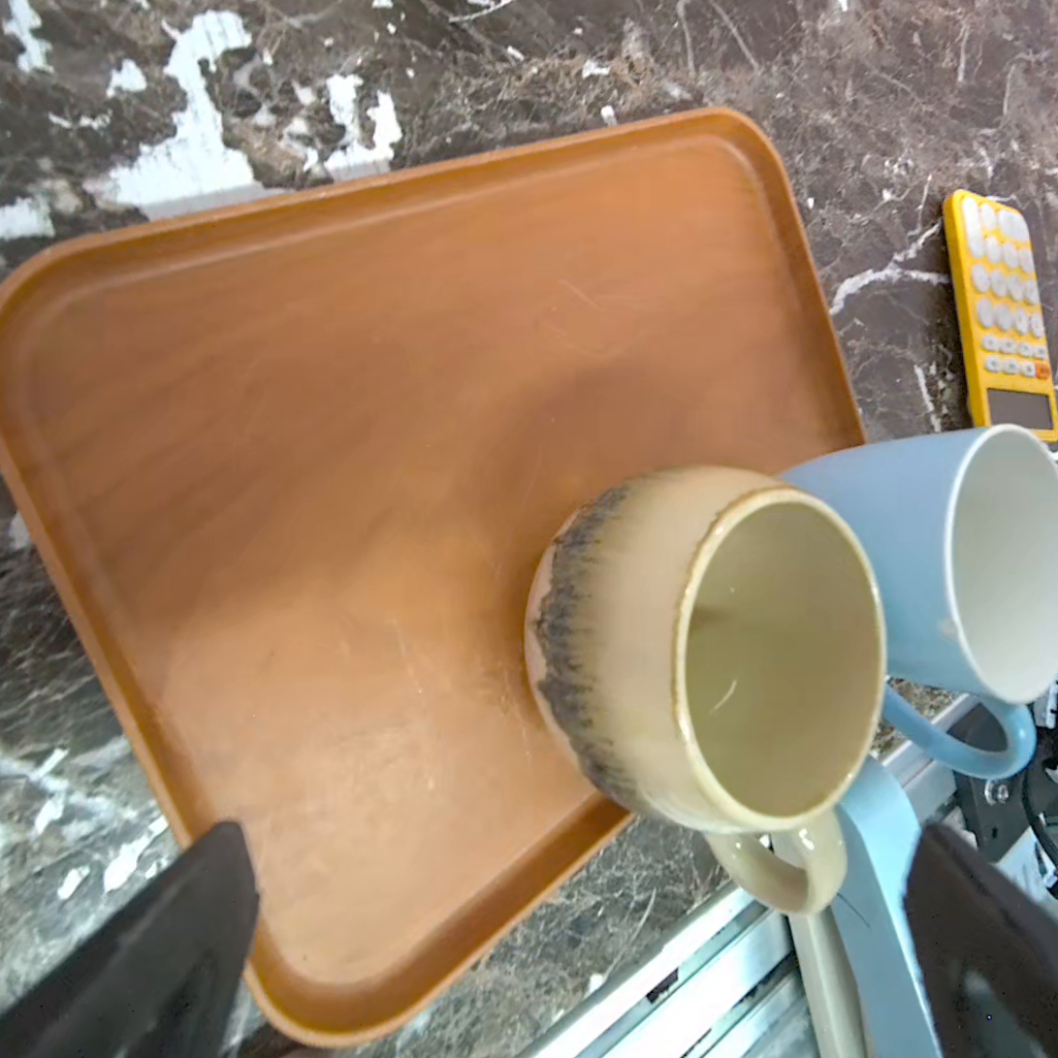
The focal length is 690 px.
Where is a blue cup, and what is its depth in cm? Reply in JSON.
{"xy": [1002, 573], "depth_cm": 25.4}
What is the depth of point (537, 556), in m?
0.249
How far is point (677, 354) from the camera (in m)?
0.290
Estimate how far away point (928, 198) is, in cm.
40.5
